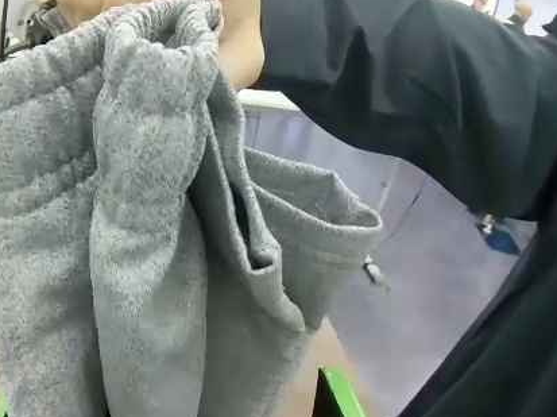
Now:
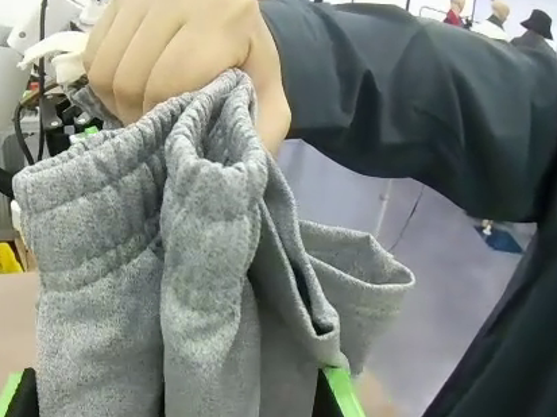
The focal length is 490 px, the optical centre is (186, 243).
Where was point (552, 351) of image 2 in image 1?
[539, 358]
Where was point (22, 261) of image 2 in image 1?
hidden
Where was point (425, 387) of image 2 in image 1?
[410, 380]
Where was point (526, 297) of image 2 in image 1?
[518, 298]
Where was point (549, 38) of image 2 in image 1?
out of view
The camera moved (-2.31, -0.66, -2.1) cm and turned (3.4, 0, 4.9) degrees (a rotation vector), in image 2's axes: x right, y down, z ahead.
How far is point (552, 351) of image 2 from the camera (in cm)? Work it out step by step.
Same point in image 1: (539, 358)
Lens distortion: too large to triangulate
Depth ≈ 39.5 cm
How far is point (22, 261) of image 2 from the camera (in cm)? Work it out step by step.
Same point in image 1: hidden, so can't triangulate
Depth ≈ 201.4 cm
